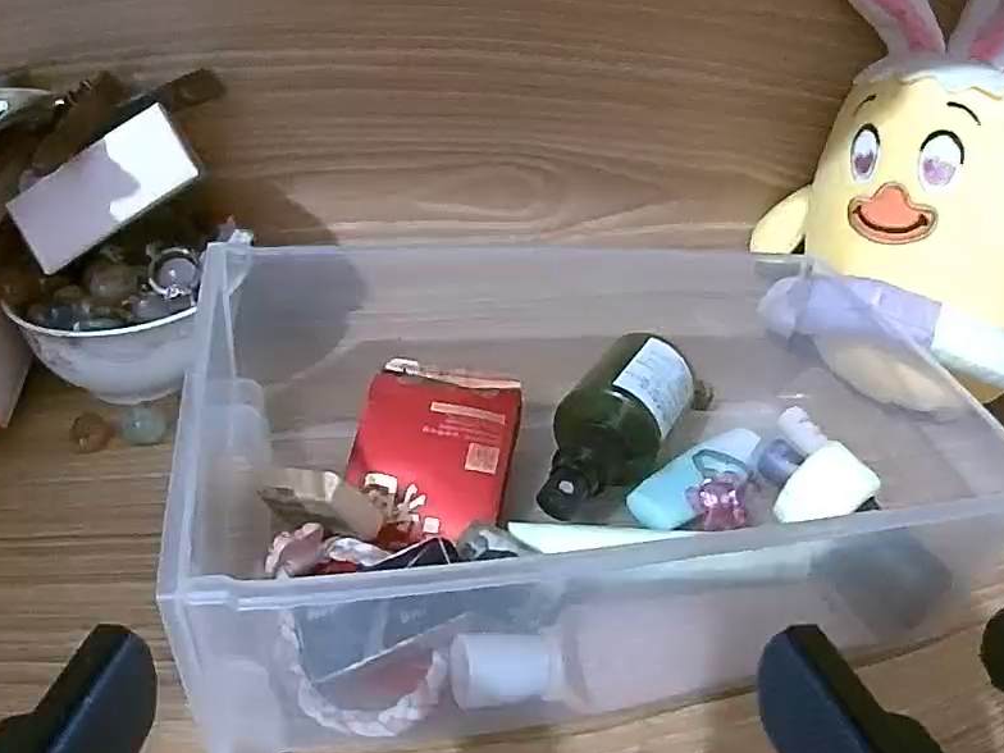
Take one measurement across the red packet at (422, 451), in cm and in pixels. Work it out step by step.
Actual span ≈ 5.5 cm
Edge pixels: (355, 438), (508, 469)
Span in the image = √((508 − 355)² + (469 − 438)²) = 156 px
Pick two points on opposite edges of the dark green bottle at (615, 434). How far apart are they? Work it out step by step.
Actual span ≈ 4.1 cm
Edge pixels: (568, 392), (653, 468)
Span in the image = √((653 − 568)² + (468 − 392)²) = 114 px
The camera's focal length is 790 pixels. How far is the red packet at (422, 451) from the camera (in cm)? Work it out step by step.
Distance = focal length × actual span / span in the image = 790 × 5.5 / 156 = 27.9 cm
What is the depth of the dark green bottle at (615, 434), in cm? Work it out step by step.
Distance = focal length × actual span / span in the image = 790 × 4.1 / 114 = 28.4 cm
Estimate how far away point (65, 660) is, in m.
0.214
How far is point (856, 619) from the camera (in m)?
0.215
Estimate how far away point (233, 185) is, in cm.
35.4
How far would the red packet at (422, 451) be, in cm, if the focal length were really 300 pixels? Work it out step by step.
Distance = focal length × actual span / span in the image = 300 × 5.5 / 156 = 10.6 cm
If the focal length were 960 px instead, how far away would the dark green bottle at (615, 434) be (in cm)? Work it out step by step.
Distance = focal length × actual span / span in the image = 960 × 4.1 / 114 = 34.5 cm
